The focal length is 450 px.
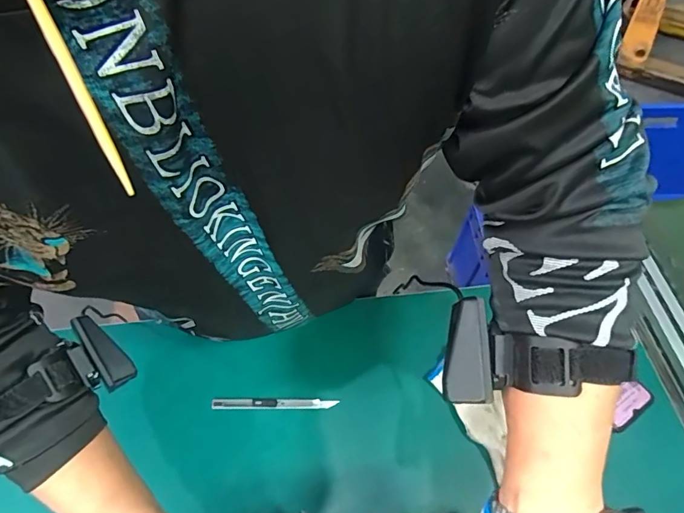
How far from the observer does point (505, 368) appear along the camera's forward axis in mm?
295

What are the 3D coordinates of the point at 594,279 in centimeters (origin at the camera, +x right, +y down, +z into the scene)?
(14.6, 1.3, 26.3)

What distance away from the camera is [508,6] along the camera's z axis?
0.635 feet

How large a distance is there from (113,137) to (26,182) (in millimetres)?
45

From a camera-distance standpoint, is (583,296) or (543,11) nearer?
(543,11)

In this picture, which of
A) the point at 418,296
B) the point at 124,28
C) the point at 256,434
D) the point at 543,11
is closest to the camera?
the point at 124,28

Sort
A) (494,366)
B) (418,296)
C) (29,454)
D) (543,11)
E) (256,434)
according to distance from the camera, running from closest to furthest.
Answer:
1. (543,11)
2. (494,366)
3. (29,454)
4. (256,434)
5. (418,296)

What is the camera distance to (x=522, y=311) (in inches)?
11.26

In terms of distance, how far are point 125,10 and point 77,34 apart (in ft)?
0.062

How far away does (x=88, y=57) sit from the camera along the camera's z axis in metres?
0.159

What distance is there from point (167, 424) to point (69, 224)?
1.293 ft

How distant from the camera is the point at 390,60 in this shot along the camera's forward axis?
0.193 m

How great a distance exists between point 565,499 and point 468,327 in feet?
0.365

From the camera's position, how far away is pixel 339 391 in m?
0.578

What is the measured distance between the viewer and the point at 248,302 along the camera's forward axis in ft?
1.154

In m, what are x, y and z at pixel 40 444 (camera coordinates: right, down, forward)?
(-0.221, 0.137, 0.329)

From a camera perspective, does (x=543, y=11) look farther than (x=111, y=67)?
Yes

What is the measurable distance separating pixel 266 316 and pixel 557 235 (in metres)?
0.234

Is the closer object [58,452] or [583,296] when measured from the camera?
[583,296]

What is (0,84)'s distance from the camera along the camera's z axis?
159 mm

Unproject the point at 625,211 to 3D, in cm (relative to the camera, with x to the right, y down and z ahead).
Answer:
(16.1, -2.5, 25.7)

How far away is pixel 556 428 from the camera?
268mm

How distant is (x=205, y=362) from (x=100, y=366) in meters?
0.202
